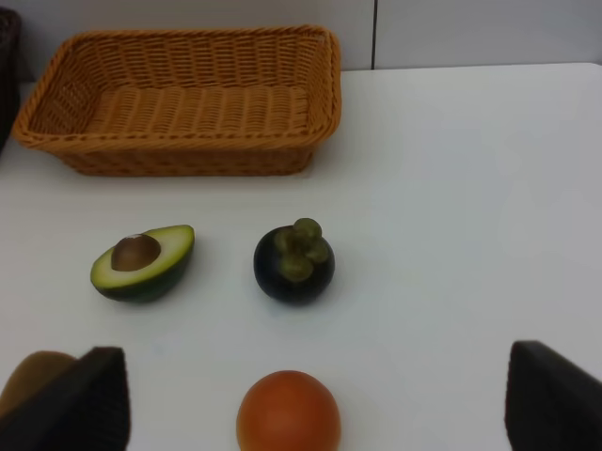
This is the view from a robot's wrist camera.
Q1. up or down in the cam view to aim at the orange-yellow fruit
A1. down

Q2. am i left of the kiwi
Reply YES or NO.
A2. NO

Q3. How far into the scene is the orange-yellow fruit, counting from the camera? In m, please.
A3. 0.333 metres

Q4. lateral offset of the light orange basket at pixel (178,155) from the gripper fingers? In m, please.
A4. 0.116 metres left

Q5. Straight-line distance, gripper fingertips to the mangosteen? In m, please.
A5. 0.294 metres

